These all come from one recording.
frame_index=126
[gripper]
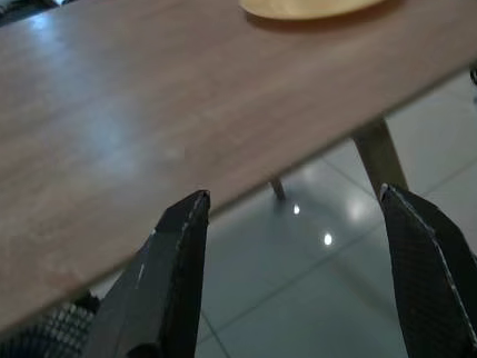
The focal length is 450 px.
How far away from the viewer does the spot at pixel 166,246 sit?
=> 8.5 centimeters
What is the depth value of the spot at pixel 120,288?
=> 8.1 centimeters
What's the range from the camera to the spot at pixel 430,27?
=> 44.8 centimeters
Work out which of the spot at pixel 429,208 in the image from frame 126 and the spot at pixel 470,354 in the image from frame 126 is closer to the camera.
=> the spot at pixel 470,354 in the image from frame 126
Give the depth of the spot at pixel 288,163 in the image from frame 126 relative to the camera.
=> 33.7 centimeters
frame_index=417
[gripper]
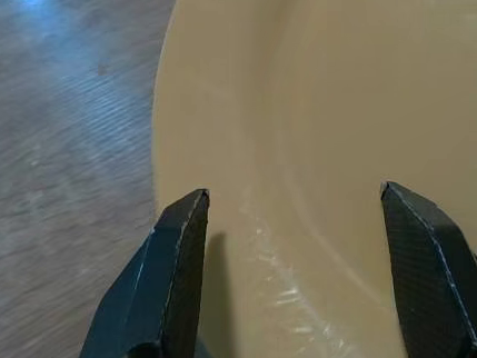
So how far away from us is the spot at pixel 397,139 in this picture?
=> 11.6 centimeters
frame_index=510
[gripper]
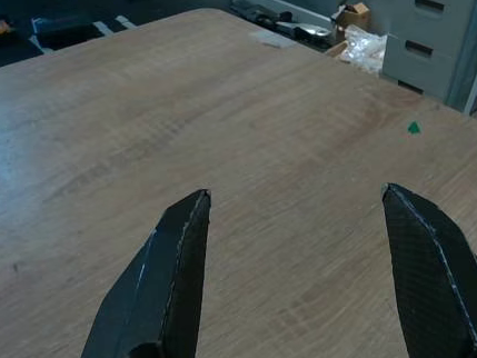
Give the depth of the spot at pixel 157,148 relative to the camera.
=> 35.5 centimeters
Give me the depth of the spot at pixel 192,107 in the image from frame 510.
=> 39.9 centimeters
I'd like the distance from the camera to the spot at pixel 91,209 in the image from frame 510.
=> 30.6 centimeters
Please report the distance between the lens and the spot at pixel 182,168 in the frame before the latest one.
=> 12.2 centimeters
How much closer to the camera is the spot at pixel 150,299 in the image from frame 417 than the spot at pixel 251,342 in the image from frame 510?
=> 15.6 centimeters
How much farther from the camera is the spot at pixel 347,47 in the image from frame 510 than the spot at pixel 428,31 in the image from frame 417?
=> 171.7 centimeters
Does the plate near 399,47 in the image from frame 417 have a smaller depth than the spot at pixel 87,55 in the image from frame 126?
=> yes
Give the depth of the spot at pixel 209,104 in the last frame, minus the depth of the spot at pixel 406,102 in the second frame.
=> 28.3 centimeters
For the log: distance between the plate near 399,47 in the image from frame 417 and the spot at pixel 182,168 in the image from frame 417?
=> 6.8 centimeters
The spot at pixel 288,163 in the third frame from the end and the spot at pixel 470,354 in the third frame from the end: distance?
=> 27.3 centimeters
